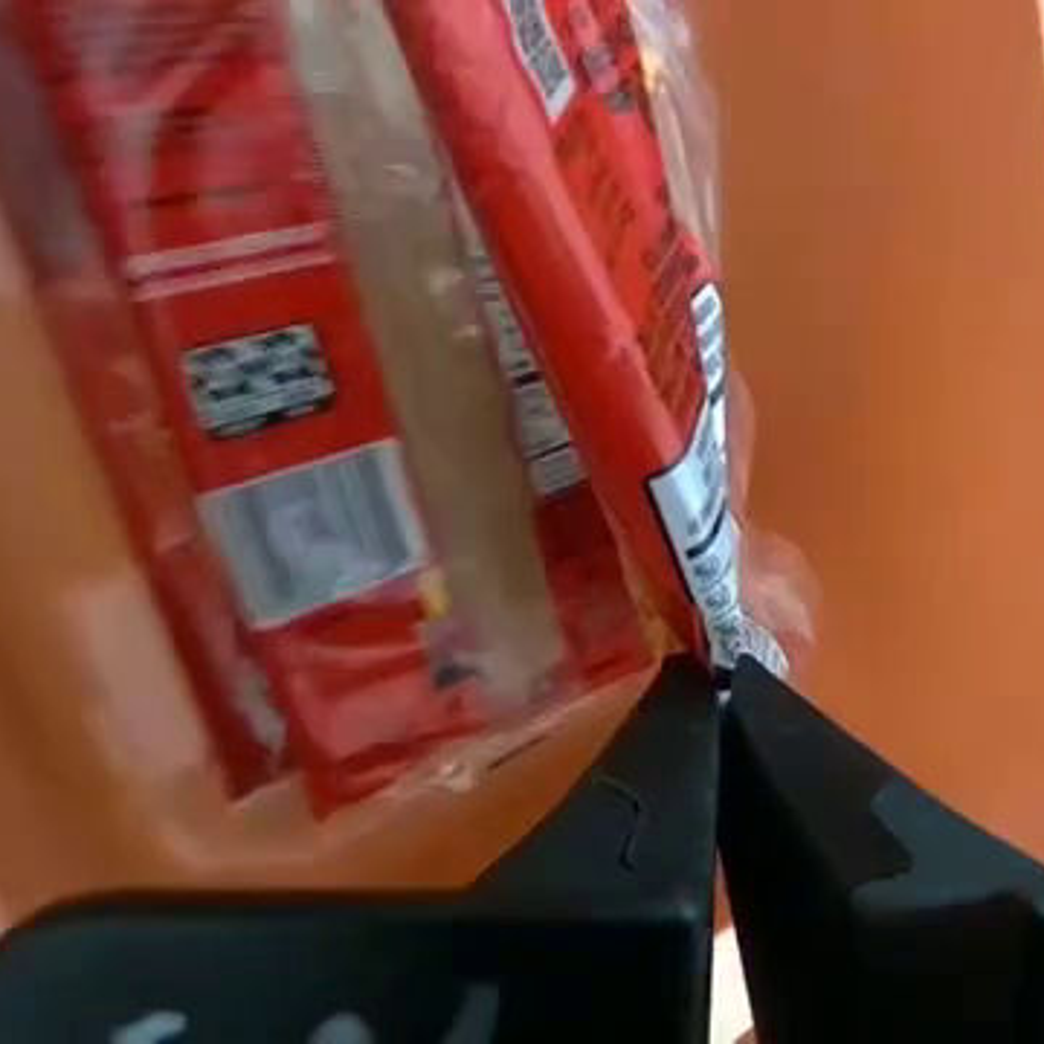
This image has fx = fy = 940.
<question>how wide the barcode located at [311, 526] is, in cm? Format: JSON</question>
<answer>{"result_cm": 3.8}</answer>
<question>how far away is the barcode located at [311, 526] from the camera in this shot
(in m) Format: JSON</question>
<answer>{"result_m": 0.190}</answer>
